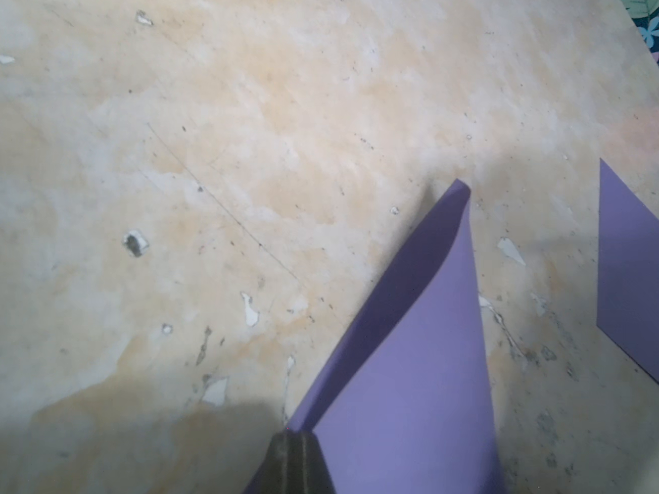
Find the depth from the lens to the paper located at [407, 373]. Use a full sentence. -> The z-distance from the camera to the paper located at [407, 373] is 11.4 centimeters.
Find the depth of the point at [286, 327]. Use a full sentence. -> The z-distance from the camera to the point at [286, 327] is 10.2 centimeters.
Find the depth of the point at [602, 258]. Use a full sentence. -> The z-distance from the camera to the point at [602, 258] is 22.4 centimeters.
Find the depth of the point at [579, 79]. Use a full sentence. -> The z-distance from the camera to the point at [579, 79] is 30.1 centimeters.
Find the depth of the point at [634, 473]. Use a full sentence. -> The z-distance from the camera to the point at [634, 473] is 17.5 centimeters.
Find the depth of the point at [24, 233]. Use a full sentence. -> The z-distance from the camera to the point at [24, 233] is 7.6 centimeters.
